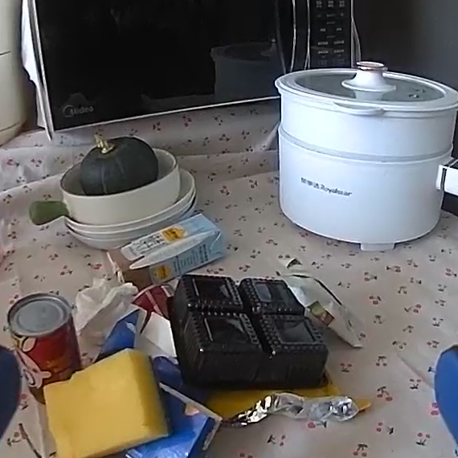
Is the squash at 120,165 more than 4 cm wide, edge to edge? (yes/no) Yes
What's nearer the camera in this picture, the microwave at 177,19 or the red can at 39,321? The red can
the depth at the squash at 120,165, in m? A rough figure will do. 0.57 m
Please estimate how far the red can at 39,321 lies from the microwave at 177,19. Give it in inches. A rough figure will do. 17 in
